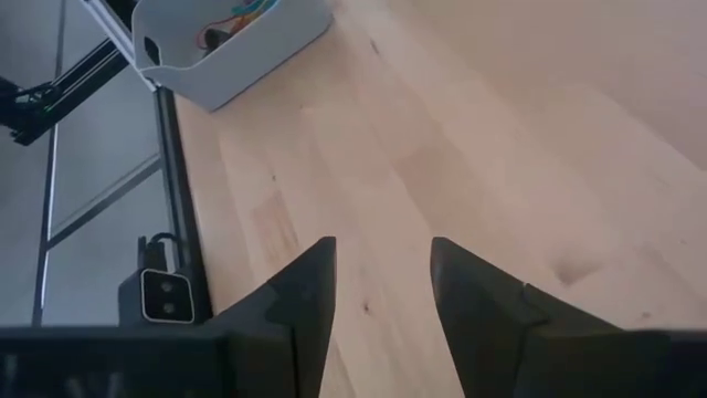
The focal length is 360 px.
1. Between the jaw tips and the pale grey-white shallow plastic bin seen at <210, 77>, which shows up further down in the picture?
The jaw tips
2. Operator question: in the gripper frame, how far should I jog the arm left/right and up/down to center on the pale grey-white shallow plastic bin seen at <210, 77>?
Left by 15.3cm, up by 4.2cm
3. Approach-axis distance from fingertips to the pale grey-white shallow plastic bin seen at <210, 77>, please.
28.3cm
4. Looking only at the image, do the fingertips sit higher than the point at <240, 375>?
Yes
